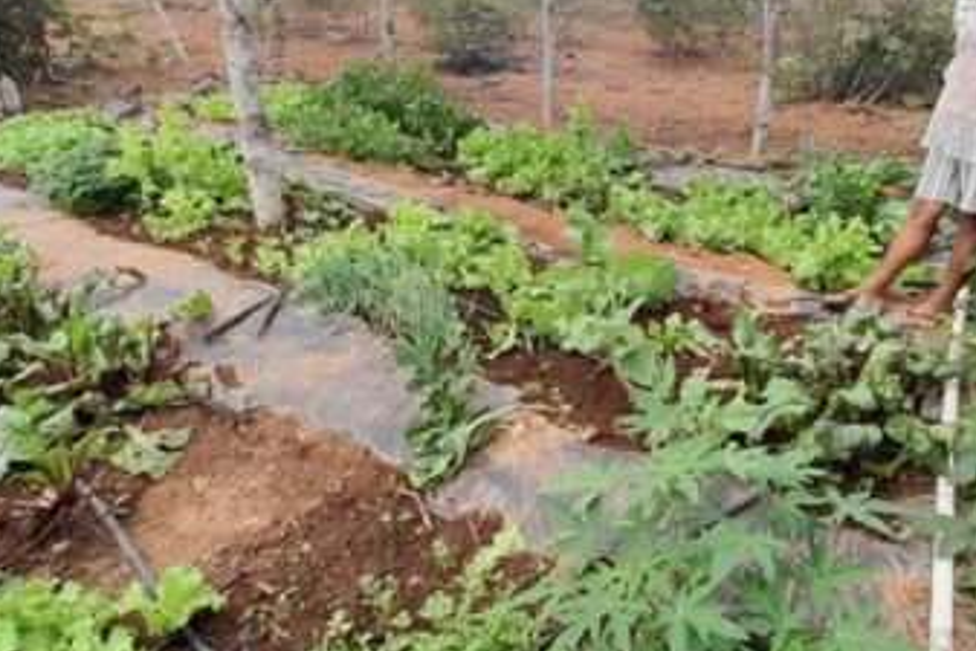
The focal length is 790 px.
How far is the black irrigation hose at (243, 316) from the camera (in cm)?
324.8
